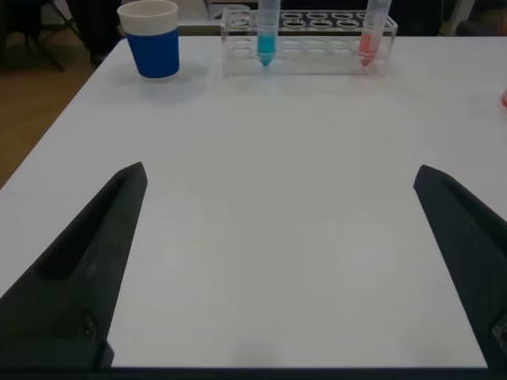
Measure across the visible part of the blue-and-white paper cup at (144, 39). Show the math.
True size ≈ 6.3 cm
Opposite edges: (127, 40), (177, 39)
Size in pixels = √((177 − 127)² + (40 − 39)²) = 50 px
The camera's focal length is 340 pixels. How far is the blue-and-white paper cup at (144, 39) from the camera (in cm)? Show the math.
Distance from the camera = focal length × true size / size in pixels = 340 × 6.3 / 50 = 42.8 cm
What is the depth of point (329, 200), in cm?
31.2
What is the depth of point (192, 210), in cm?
30.2
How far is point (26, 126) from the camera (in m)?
1.689
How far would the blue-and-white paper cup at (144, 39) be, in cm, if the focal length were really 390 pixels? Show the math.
Distance from the camera = focal length × true size / size in pixels = 390 × 6.3 / 50 = 49.1 cm
